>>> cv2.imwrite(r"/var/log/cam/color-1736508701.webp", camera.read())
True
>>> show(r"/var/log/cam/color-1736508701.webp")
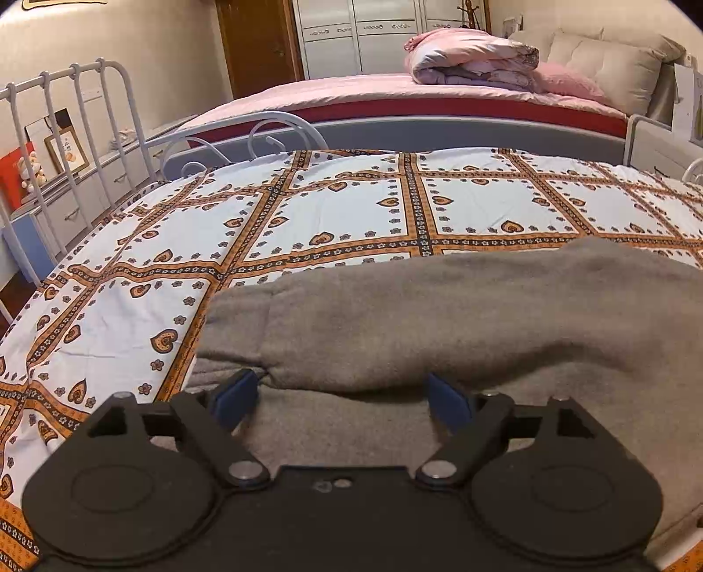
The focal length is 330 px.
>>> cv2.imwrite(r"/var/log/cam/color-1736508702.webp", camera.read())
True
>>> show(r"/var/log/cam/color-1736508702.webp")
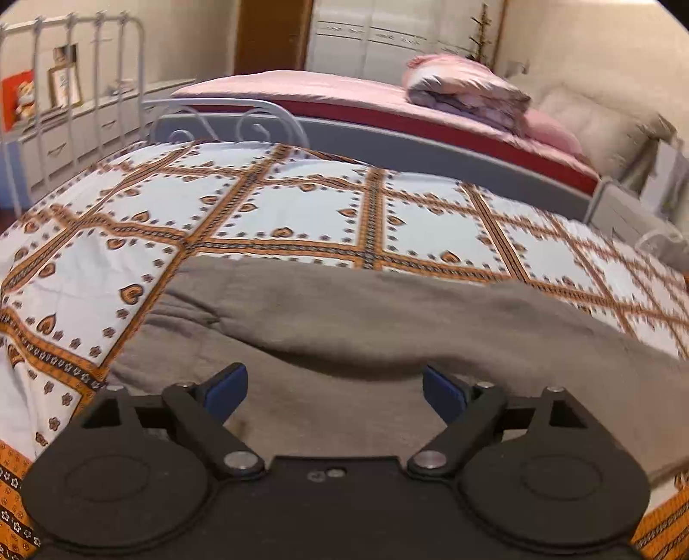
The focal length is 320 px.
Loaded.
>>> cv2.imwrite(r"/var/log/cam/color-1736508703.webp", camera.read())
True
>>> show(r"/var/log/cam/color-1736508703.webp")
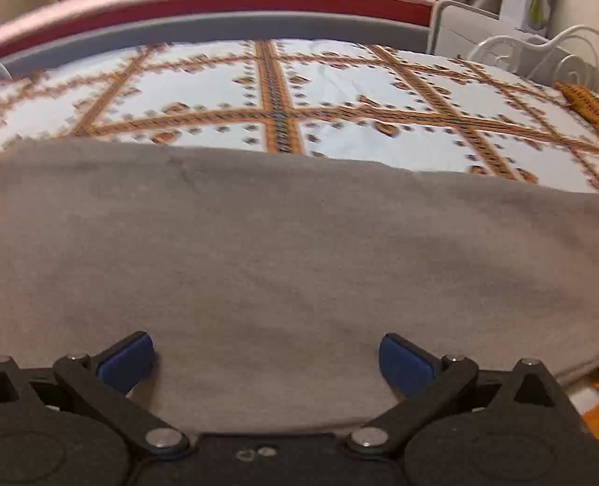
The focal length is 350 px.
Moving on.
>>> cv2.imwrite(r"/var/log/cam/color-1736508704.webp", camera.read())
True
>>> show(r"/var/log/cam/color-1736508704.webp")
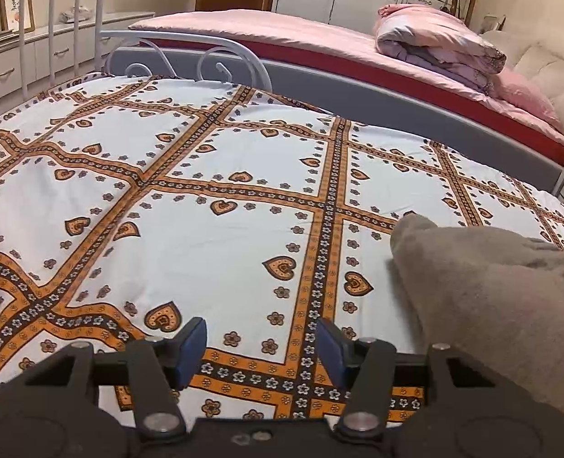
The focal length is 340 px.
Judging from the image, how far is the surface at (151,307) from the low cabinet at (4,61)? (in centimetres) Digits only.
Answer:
181.3
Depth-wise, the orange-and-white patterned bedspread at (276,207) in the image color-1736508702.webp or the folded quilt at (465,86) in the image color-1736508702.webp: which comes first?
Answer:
orange-and-white patterned bedspread
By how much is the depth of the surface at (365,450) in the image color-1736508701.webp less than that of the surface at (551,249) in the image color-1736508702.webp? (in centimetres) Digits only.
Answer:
31.3
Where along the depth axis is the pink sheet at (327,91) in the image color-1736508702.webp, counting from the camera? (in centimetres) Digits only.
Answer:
111.1
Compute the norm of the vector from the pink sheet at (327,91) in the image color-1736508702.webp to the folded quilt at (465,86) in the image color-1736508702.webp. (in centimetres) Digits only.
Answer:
56.8
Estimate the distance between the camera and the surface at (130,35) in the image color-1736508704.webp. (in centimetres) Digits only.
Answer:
63.9
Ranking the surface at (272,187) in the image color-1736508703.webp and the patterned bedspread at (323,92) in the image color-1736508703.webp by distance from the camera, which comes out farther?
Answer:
patterned bedspread at (323,92) in the image color-1736508703.webp
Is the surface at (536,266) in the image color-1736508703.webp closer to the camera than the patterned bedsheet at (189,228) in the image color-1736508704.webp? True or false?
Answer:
true
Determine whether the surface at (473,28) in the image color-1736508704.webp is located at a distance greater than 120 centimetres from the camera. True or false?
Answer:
true
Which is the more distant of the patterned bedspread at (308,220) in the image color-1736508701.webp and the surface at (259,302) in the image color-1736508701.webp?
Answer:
patterned bedspread at (308,220) in the image color-1736508701.webp
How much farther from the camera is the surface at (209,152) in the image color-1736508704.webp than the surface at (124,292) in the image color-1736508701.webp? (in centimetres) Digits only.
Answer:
10.8
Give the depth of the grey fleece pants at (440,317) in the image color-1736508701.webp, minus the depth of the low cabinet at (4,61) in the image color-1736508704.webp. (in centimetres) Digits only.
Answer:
-92.3
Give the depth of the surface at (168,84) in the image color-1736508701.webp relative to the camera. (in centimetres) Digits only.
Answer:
232.6
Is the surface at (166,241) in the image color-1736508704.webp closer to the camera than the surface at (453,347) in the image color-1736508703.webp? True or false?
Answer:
false
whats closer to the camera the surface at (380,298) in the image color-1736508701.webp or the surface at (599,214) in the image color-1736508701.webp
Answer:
surface at (380,298) in the image color-1736508701.webp
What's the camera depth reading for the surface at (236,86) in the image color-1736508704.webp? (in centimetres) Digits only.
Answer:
61.5
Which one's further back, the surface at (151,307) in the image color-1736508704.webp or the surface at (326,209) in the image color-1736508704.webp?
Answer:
surface at (326,209) in the image color-1736508704.webp
